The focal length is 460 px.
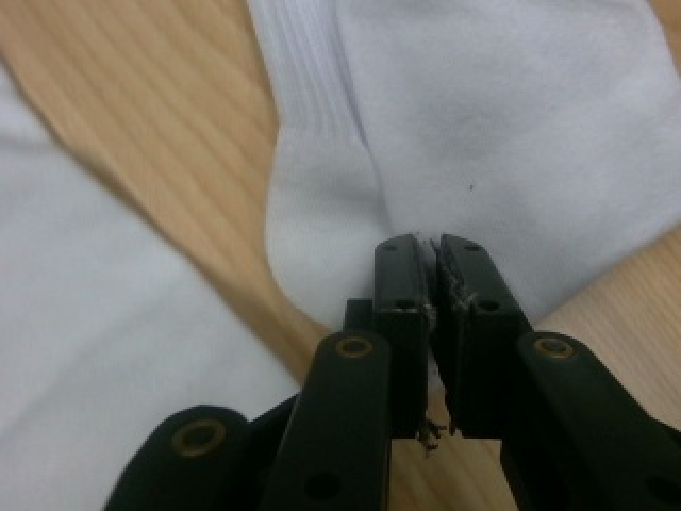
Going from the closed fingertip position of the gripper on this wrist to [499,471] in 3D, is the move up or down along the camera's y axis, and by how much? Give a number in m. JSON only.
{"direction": "down", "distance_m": 0.045}

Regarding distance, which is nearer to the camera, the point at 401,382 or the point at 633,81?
the point at 401,382

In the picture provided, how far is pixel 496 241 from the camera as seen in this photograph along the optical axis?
0.097 meters

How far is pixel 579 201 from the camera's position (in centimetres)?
9.7

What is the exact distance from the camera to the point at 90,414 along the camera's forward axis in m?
0.107

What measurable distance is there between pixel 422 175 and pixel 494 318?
3.9cm

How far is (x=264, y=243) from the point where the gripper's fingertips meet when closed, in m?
0.037

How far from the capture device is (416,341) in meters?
0.076

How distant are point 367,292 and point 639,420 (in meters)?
0.053

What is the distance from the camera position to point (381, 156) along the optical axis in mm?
99

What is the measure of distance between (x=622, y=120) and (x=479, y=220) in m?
0.043

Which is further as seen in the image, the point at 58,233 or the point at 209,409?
the point at 58,233

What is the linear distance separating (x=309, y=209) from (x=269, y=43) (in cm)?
4.7

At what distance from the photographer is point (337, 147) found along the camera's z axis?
9.9cm

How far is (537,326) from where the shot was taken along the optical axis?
94 mm

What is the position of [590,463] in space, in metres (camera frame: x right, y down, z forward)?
(0.027, 0.022, 0.047)

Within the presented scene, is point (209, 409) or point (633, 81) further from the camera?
point (633, 81)

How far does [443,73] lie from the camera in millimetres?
101

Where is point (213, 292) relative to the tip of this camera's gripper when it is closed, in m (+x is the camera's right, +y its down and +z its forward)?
(-0.048, 0.002, 0.001)

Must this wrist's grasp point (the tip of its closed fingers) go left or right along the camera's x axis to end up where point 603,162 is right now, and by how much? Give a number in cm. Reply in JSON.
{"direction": "right", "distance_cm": 4.0}

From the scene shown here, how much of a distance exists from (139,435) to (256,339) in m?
0.032

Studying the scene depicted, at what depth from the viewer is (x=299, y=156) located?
0.102m

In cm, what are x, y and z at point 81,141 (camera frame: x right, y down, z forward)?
(-6.2, -2.8, 11.7)

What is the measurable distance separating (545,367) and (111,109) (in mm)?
114

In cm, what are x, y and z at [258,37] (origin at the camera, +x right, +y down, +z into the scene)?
(-2.0, -5.5, 11.8)
